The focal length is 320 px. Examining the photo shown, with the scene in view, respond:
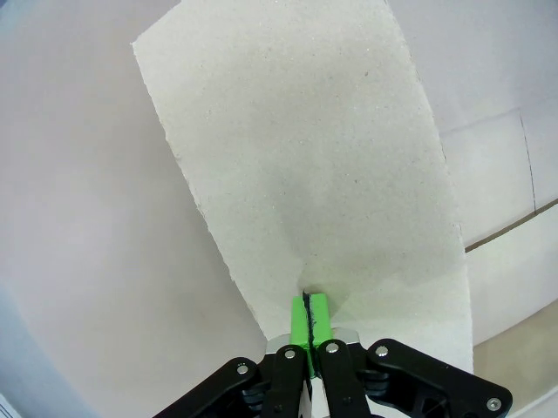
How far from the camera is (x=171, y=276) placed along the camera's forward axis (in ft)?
0.85

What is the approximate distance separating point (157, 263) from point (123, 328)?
0.10m

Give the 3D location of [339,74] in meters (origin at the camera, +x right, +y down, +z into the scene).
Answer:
(0.023, -0.050, 0.107)

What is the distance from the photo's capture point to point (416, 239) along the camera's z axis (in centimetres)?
12.0

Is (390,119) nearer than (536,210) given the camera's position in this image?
Yes

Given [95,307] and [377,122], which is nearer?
[377,122]

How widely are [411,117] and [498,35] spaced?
0.552ft

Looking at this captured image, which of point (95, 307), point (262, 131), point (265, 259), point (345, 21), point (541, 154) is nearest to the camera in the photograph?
point (345, 21)

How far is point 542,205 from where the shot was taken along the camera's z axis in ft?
0.68

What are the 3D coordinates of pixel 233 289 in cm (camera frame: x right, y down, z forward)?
(-3.6, 6.5, 25.6)

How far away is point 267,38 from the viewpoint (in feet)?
0.36

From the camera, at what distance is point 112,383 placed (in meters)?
0.33

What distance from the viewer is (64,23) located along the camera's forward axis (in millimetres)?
192

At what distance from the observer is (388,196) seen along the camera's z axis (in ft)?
0.39

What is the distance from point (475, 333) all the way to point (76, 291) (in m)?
0.41

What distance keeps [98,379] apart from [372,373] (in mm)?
398

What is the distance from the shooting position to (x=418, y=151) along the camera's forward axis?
108 millimetres

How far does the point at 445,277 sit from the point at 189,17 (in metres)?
0.16

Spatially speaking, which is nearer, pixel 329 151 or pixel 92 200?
pixel 329 151

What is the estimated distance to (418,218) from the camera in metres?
0.12

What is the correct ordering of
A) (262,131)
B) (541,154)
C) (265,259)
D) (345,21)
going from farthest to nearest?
(541,154), (265,259), (262,131), (345,21)

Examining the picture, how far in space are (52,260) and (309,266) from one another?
0.28 meters

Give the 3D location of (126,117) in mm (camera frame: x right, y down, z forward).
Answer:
(-114, -72, 216)
